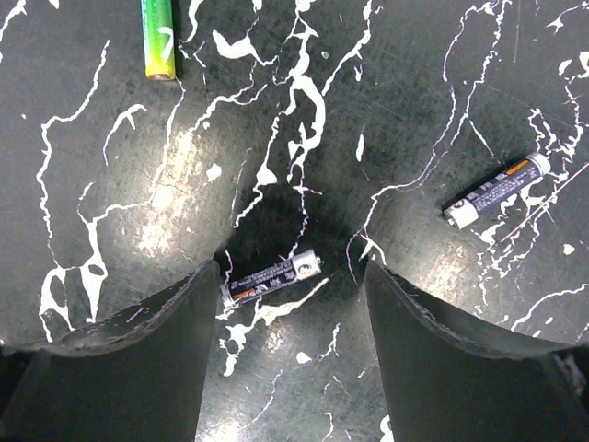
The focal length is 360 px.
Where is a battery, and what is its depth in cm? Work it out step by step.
Position in the image: (532, 168)
Edges: (448, 222), (546, 159)
Apparent size = √((546 − 448)² + (222 − 159)²) = 117 px
Physical size ≈ 4.4 cm
Depth = focal length × physical size / apparent size = 360 × 4.4 / 117 = 13.5 cm
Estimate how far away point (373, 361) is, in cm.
16.4
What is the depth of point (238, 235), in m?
0.15
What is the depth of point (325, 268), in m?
0.15
